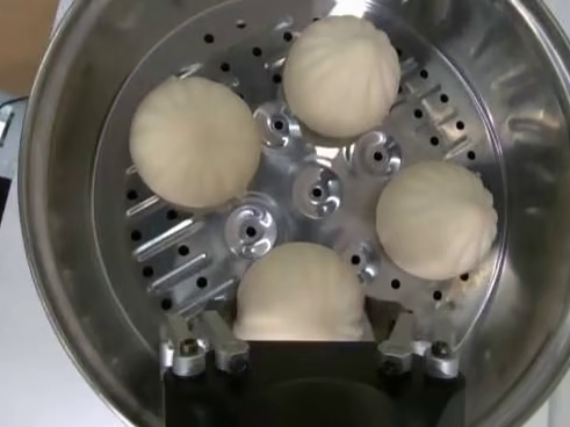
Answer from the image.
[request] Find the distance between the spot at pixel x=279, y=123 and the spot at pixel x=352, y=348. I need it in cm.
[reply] roughly 15.2 cm
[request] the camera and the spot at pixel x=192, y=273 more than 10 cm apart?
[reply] yes
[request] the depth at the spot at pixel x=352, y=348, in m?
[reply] roughly 0.160 m
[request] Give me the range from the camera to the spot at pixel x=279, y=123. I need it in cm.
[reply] roughly 25.2 cm
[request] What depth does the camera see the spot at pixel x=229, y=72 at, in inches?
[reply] roughly 9.8 in
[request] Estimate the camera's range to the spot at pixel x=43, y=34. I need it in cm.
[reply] roughly 104.3 cm
